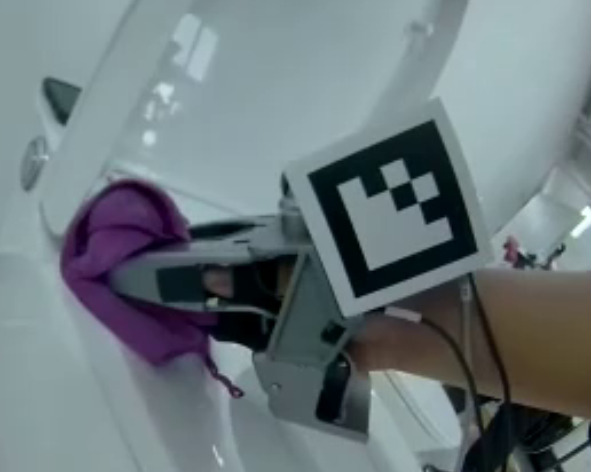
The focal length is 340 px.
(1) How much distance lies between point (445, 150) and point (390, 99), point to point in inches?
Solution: 16.2 inches
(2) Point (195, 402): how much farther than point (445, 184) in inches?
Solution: 3.0 inches
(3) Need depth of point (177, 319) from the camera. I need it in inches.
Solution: 7.7 inches
